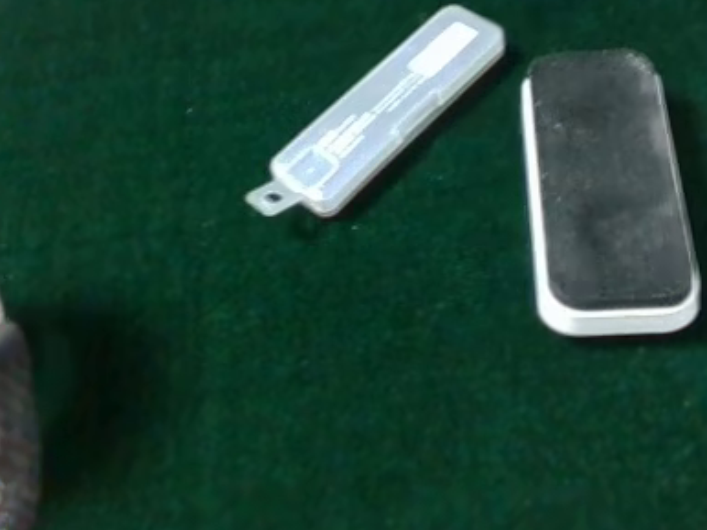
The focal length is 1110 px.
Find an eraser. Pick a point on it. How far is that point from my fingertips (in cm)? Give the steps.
Where the fingertips would meet: at (446, 383), depth: about 12.0 cm
Eraser: at (612, 184), depth: about 44.4 cm
Forward = object depth - fingertip depth = 44.4 - 12.0 = 32.4 cm
Right of the fingertips: about 7.3 cm
Down from the fingertips: about 0.1 cm
Total distance = sqrt(forward^2 + right^2 + down^2) = sqrt(32.4^2 + 7.3^2 + 0.1^2) = 33.2 cm
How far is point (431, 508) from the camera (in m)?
0.397
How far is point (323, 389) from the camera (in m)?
0.430
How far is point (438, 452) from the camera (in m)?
0.410
